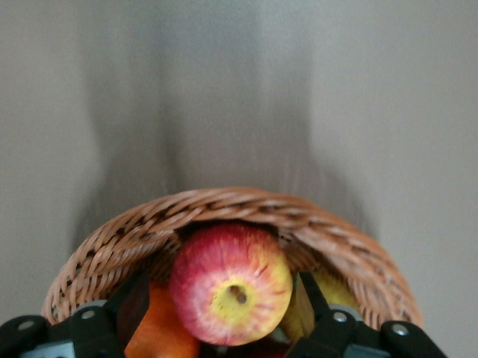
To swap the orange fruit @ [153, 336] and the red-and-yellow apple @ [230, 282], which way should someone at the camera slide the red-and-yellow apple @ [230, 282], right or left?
Left
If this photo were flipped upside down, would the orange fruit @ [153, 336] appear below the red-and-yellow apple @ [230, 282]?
No
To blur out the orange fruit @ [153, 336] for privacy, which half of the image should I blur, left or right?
Left
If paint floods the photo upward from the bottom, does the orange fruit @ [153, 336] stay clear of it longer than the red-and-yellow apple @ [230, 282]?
No
